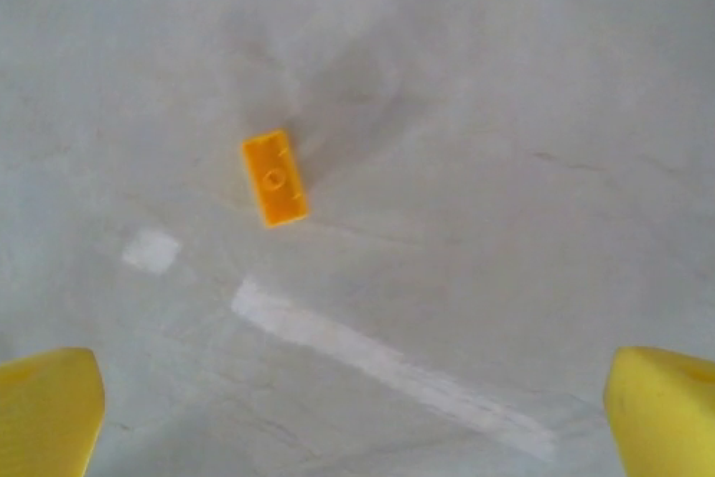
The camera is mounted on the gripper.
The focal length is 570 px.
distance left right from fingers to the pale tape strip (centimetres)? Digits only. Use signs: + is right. 1.4
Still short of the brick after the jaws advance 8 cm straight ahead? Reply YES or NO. YES
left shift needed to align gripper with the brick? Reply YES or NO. YES
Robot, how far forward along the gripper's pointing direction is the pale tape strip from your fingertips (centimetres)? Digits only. 9.7
